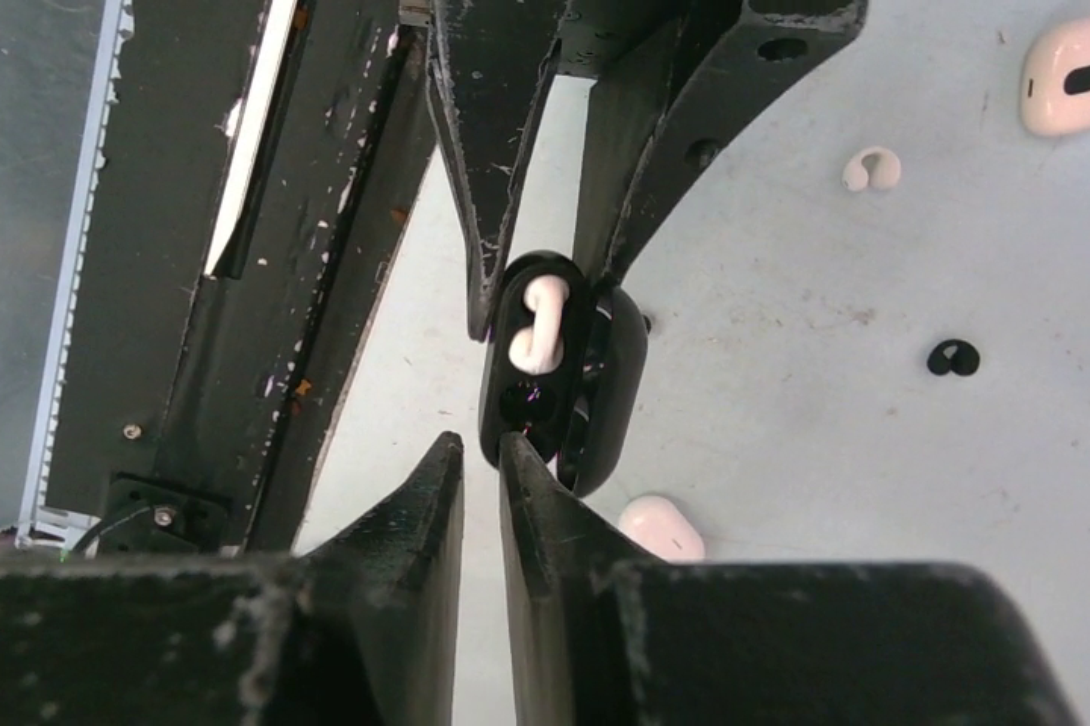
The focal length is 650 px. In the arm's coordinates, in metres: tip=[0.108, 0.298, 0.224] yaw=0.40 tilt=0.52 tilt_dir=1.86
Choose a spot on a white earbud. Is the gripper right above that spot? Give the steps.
White earbud: at (536, 351)
Going straight down, the gripper lands at: (472, 384)
Gap right in the image ≈ 0.017 m
Gap up in the image ≈ 0.011 m
Image right, in the arm's axes = (cos(yaw), sin(yaw)) = (cos(0.40), sin(0.40)) = (0.921, 0.389)
Image up, in the arm's axes = (-sin(yaw), cos(yaw)) = (-0.389, 0.921)
Move = gap right × image right + gap up × image up = 0.017 × (0.921, 0.389) + 0.011 × (-0.389, 0.921) = (0.011, 0.017) m
Target = tip + move = (0.108, 0.298) + (0.011, 0.017) = (0.119, 0.315) m
Distance to move = √(0.011² + 0.017²) = 0.02025 m
Lined up (within 0.02 m)? 0.02025 ≥ 0.02, so no
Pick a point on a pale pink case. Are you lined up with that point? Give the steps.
Pale pink case: at (1068, 82)
Going straight down, the gripper lands at: (472, 384)
Gap right in the image ≈ 0.300 m
Gap up in the image ≈ 0.081 m
Image right, in the arm's axes = (cos(yaw), sin(yaw)) = (cos(0.40), sin(0.40)) = (0.921, 0.389)
Image up, in the arm's axes = (-sin(yaw), cos(yaw)) = (-0.389, 0.921)
Move = gap right × image right + gap up × image up = 0.300 × (0.921, 0.389) + 0.081 × (-0.389, 0.921) = (0.245, 0.191) m
Target = tip + move = (0.108, 0.298) + (0.245, 0.191) = (0.353, 0.489) m
Distance to move = √(0.245² + 0.191²) = 0.311 m
Lined up (within 0.02 m)? 0.311 ≥ 0.02, so no
